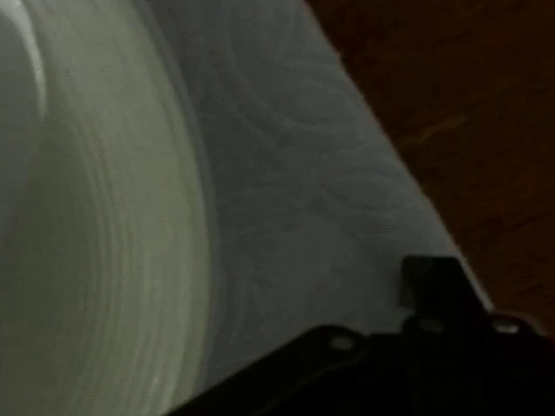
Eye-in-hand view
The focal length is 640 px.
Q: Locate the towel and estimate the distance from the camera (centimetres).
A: (x=307, y=136), 16 cm
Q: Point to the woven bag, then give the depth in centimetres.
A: I can't answer that: there isn't a woven bag in the photo.
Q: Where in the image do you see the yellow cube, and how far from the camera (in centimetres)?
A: This image doesn't seem to have a yellow cube in it.
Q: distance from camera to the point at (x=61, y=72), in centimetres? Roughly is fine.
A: Around 14 cm.
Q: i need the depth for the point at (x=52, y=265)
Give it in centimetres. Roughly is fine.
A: Around 15 cm.
